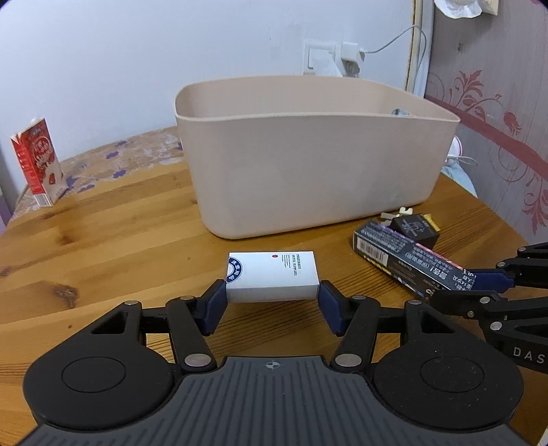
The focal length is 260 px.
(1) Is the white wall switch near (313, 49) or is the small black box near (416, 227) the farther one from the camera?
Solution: The white wall switch.
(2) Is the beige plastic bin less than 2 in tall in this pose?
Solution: No.
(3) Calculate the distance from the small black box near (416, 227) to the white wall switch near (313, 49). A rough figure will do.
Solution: ~21 in
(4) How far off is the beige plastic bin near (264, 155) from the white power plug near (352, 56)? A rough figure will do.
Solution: 21 in
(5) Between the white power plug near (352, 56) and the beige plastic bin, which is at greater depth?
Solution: Probably the white power plug.
